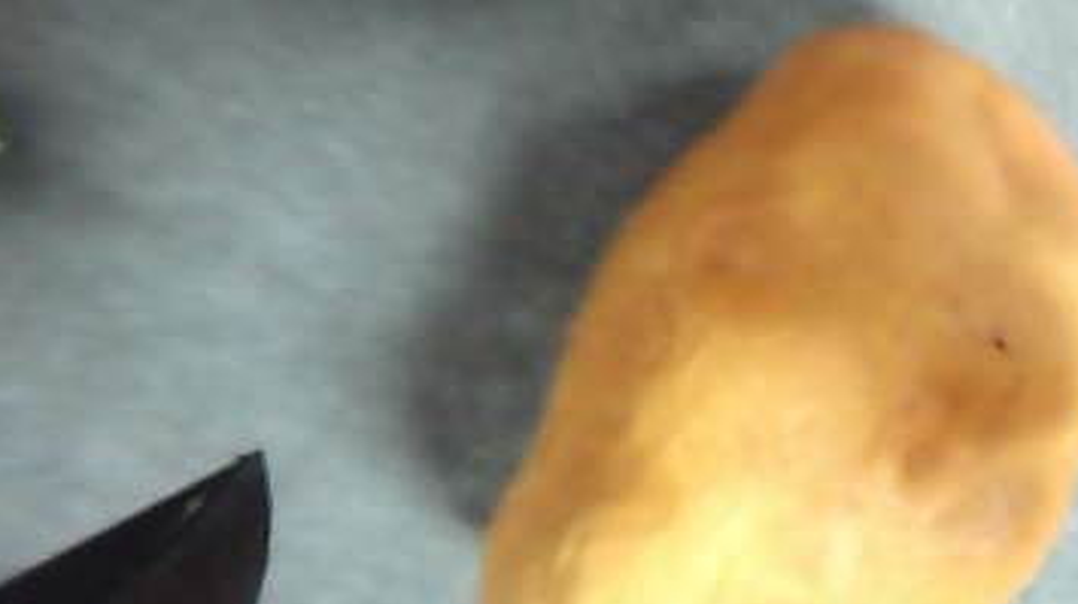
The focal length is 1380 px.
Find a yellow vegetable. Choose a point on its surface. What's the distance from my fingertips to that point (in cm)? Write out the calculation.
Where the fingertips would meet: pixel (738, 495), depth ~ 13.3 cm
Yellow vegetable: pixel (827, 405), depth ~ 14.3 cm
Forward = object depth - fingertip depth = 14.3 - 13.3 = 1.0 cm
Right of the fingertips ~ 0.9 cm
Down from the fingertips ~ -0.7 cm
Straight-line distance = sqrt(forward**2 + right**2 + down**2) = sqrt(1.0**2 + 0.9**2 + (-0.7)**2) = 1.5 cm
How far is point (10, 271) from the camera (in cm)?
18.0
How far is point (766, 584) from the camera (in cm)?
14.5
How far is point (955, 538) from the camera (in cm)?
15.0
